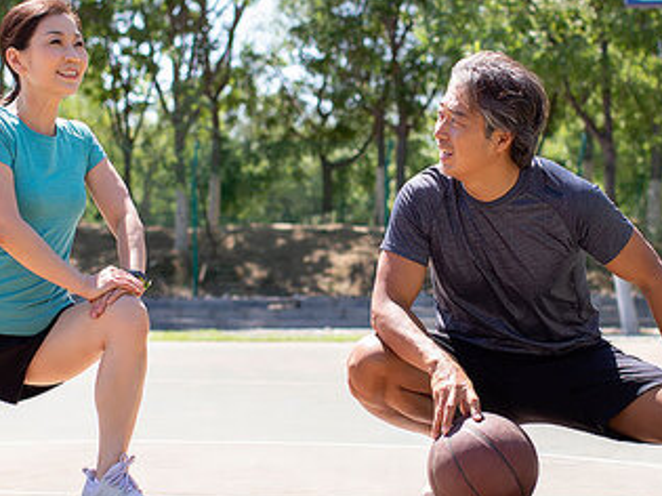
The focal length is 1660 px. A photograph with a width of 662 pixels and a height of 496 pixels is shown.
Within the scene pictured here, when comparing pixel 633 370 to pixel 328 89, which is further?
pixel 328 89

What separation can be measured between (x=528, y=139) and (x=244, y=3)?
26.7 meters

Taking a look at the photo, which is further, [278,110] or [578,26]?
[278,110]

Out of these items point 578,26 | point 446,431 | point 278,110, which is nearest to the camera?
point 446,431

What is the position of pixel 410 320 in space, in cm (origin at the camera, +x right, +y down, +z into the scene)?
(26, 24, 541)

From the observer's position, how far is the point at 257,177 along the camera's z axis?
38311mm

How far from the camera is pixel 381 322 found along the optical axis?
215 inches

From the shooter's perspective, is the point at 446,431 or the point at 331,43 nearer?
the point at 446,431

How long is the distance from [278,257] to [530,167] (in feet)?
78.5

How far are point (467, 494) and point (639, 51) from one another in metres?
20.5

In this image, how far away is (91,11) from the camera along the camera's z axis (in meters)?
30.3

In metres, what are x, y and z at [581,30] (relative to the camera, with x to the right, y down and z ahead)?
(3.87, -3.36, 25.59)

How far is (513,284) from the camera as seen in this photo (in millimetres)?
5603

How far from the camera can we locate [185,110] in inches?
1199

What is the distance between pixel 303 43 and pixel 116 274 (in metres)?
29.1

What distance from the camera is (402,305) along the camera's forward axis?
218 inches

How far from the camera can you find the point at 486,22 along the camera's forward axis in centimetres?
2551

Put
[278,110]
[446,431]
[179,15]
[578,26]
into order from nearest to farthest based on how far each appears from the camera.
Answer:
[446,431] → [578,26] → [179,15] → [278,110]

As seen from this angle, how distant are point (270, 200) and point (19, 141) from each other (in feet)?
98.2

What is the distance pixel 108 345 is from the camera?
5581 millimetres

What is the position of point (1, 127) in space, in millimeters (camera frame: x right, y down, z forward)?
(-1121, -411, 5665)

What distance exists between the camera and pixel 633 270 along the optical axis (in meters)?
5.52

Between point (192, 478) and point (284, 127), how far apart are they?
3068 centimetres
